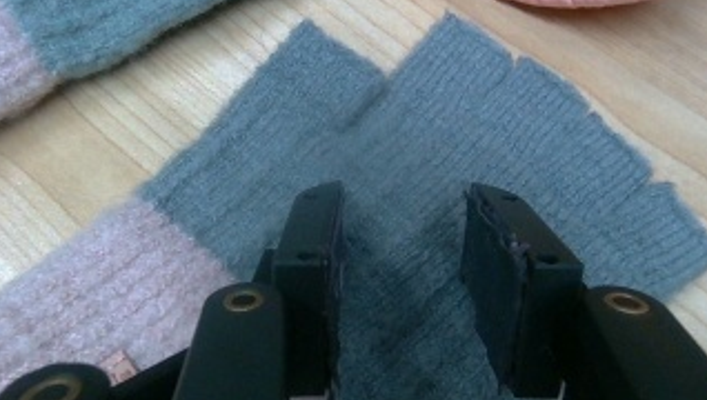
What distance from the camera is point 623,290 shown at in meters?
0.069

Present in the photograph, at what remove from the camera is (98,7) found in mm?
128

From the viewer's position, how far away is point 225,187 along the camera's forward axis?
12.2 centimetres

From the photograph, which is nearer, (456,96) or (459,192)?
(459,192)

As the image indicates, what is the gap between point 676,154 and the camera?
0.135m

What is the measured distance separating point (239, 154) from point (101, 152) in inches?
1.38

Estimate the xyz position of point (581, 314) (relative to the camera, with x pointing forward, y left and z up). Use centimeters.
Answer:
(6.6, -3.2, -1.6)

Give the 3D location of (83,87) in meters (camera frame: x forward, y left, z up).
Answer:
(0.132, 0.074, 0.031)

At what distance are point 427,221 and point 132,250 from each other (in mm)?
70

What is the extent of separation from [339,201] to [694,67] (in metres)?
0.130

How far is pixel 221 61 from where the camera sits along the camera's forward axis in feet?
0.454

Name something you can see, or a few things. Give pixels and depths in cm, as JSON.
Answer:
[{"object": "pale pink ribbed cuff", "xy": [130, 290], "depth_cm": 11.0}]

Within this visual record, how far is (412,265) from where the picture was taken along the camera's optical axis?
10.1cm

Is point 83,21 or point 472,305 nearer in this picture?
point 472,305

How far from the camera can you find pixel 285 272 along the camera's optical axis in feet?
0.228

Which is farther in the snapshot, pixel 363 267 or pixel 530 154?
pixel 530 154

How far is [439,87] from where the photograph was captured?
0.136 meters

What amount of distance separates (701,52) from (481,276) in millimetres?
123
